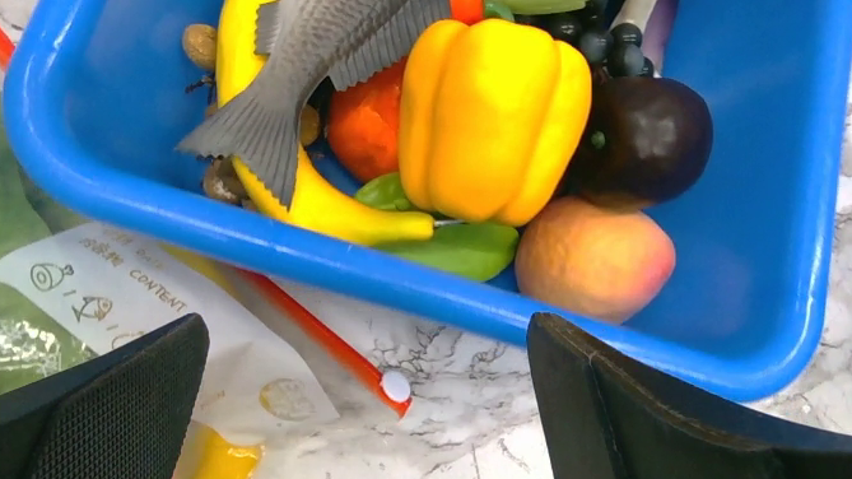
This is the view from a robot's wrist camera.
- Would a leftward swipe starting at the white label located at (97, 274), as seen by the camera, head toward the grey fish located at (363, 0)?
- No.
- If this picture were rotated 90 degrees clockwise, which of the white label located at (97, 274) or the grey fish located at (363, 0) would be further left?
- The white label.
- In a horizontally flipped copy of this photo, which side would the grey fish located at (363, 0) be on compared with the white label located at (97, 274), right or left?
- Left.
